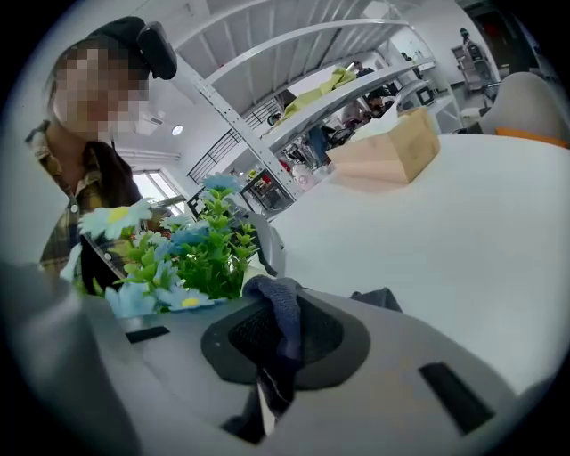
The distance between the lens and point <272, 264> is 15.6cm.
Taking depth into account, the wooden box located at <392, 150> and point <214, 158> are 775.8cm apart.
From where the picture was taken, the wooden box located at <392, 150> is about 14.2cm away.
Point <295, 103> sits 65.0cm from the camera.
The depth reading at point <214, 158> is 596.8cm.
